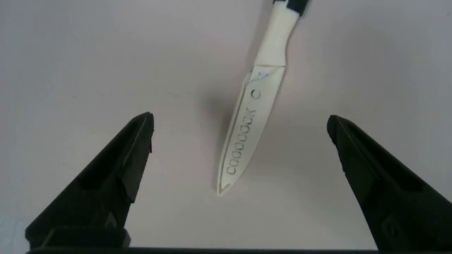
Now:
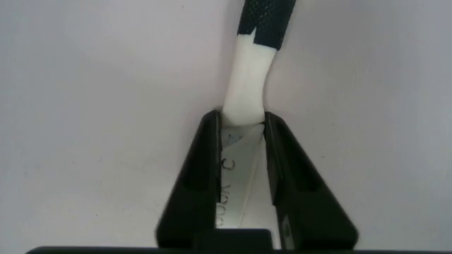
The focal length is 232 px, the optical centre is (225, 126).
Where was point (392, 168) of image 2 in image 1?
[364, 123]
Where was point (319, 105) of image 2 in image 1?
[315, 74]
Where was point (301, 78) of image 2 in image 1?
[304, 56]
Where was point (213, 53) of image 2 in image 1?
[249, 36]
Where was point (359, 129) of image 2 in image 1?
[341, 93]
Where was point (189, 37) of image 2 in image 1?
[235, 24]
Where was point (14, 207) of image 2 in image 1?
[110, 124]
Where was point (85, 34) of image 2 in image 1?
[173, 19]
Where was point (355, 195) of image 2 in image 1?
hidden
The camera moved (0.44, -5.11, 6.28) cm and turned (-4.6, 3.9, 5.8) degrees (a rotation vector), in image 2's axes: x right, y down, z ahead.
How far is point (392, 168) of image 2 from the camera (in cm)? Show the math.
Same point in image 1: (364, 123)
Lens distortion: small
Corrected for the turn = (364, 123) rotated by (4.6, -3.9, -5.8) degrees = (342, 92)
Shift in y = 92 − 168 = -76 px
Pixels from centre = 92 − 126 = -34 px
Depth = (focal length × move down − pixels from centre × move ahead) ÷ shift = (232 × (-5.11) − (-34) × 6.28) ÷ (-76) = (-1185.52 − (-213.52)) ÷ (-76) = -972 ÷ (-76) = 12.8 cm
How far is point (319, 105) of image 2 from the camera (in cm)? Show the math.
Same point in image 1: (315, 74)
Lens distortion: small
Corrected for the turn = (315, 74) rotated by (4.6, -3.9, -5.8) degrees = (293, 47)
Shift in y = 47 − 105 = -58 px
Pixels from centre = 47 − 126 = -79 px
Depth = (focal length × move down − pixels from centre × move ahead) ÷ shift = (232 × (-5.11) − (-79) × 6.28) ÷ (-58) = (-1185.52 − (-496.12)) ÷ (-58) = -689.4 ÷ (-58) = 11.9 cm
